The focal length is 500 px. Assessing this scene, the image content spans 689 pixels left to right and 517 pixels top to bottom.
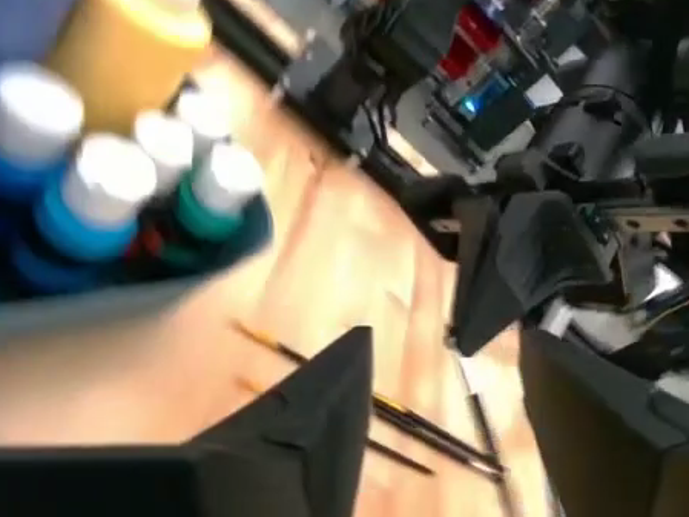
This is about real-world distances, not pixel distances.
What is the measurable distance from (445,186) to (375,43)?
0.26 metres

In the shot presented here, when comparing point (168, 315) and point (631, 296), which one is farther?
point (168, 315)

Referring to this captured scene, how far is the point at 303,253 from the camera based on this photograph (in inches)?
16.50

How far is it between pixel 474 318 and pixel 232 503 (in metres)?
0.18

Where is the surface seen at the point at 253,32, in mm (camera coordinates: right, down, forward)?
(-97, -247, 561)

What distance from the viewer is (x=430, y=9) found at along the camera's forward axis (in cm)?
46.5

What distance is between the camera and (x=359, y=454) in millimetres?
90

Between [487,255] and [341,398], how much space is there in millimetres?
158

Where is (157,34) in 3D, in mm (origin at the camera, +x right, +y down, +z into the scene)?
(-73, -89, 208)

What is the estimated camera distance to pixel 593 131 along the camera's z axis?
232 millimetres

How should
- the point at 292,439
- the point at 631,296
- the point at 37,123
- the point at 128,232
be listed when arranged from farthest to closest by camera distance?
the point at 631,296, the point at 128,232, the point at 37,123, the point at 292,439

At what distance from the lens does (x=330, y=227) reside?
18.45 inches

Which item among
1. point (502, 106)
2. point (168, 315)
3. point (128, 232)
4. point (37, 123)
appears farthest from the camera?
point (502, 106)

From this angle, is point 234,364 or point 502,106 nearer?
point 234,364

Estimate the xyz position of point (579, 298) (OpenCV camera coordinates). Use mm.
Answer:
(136, 23, 274)

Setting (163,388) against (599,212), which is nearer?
(599,212)

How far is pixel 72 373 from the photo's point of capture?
247 millimetres

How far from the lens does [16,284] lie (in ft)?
0.79

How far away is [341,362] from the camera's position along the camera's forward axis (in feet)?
0.28

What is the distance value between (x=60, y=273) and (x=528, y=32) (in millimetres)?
4024

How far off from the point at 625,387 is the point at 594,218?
15.6cm

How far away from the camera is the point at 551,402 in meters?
0.08

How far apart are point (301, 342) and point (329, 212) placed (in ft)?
0.54
